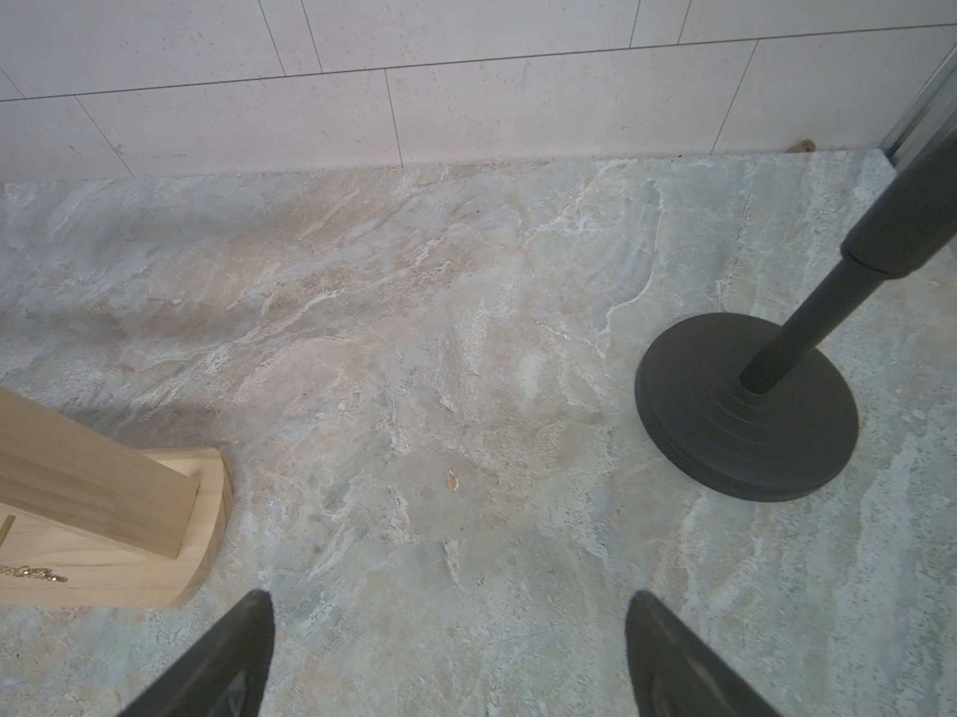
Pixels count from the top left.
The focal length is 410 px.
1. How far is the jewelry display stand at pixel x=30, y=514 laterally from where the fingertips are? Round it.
My estimate is 7 in to the left.
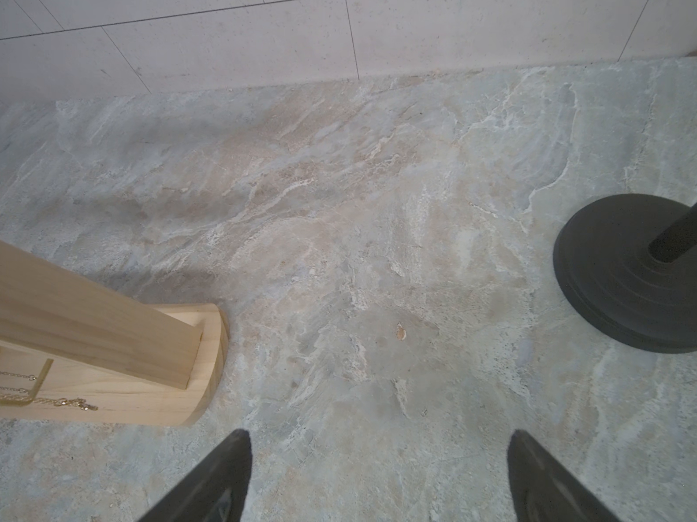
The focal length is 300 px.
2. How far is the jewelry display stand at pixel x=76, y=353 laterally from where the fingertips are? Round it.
My estimate is 6 in to the left.
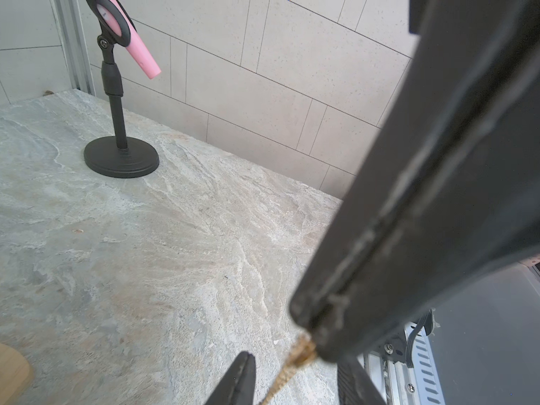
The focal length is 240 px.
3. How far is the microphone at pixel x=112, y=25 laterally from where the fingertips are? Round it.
My estimate is 9 in to the left.
